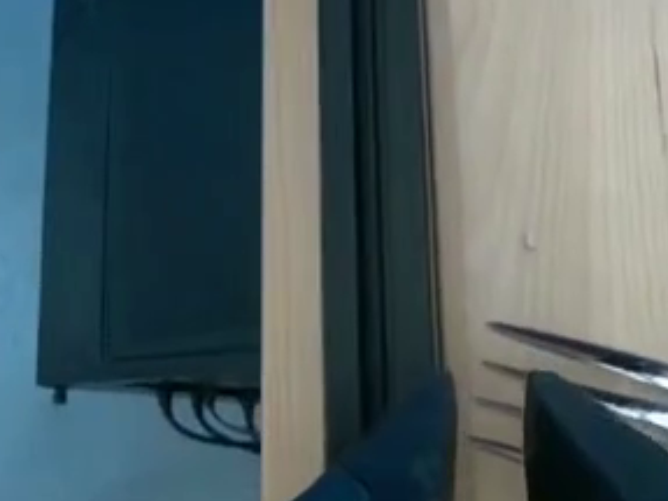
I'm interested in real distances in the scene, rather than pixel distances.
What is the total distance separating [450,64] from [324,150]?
0.038 metres

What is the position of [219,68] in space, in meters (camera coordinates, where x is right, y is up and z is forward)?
(-0.077, 0.126, 0.538)

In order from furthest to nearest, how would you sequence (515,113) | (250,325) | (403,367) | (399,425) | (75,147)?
(75,147)
(250,325)
(515,113)
(403,367)
(399,425)

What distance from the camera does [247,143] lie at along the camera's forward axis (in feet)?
1.703

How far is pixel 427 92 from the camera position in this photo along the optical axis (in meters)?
0.157

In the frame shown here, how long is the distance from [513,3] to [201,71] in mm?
410

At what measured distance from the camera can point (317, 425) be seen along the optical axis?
14.0cm

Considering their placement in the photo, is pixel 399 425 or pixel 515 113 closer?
pixel 399 425

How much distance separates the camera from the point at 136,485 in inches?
43.90

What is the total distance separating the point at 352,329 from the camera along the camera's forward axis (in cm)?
13.4

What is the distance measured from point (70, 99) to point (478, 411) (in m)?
0.518

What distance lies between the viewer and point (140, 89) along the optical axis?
21.92 inches

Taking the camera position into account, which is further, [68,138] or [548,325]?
[68,138]

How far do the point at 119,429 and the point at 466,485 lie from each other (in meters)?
1.082

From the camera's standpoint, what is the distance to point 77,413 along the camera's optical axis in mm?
1170

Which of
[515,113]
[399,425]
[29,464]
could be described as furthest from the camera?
[29,464]

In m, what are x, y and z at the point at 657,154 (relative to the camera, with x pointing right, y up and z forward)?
(0.066, 0.019, 0.147)

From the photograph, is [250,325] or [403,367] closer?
[403,367]

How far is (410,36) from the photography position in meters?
0.148

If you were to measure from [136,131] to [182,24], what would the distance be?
84 millimetres

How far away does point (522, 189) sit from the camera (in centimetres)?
15.1

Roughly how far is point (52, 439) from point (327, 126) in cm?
115.0

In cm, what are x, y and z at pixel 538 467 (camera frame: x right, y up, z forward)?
(2.6, -2.7, 9.1)
